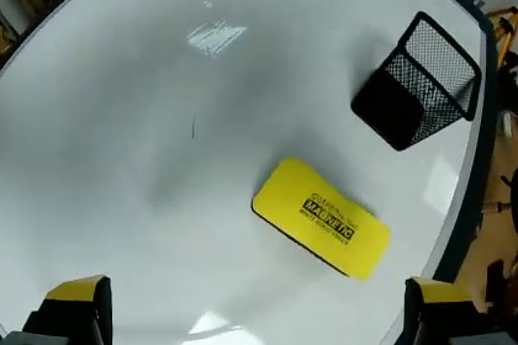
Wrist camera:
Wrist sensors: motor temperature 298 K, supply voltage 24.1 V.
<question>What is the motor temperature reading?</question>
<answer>298 K</answer>
<question>Before I do anything, I need to know how wide the eraser near 322,217 is. In mm, please. No need to be exact. Tell me briefly.</question>
<answer>Around 50 mm across.</answer>
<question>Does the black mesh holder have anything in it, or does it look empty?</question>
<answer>The black mesh holder looks empty.</answer>
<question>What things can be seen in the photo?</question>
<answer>A yellow magnetic whiteboard eraser, a black mesh holder, a white round surface with a dark edge, and two black and yellow gripper fingers are in view.</answer>
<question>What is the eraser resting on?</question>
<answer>The eraser is resting on a white, glossy round surface.</answer>
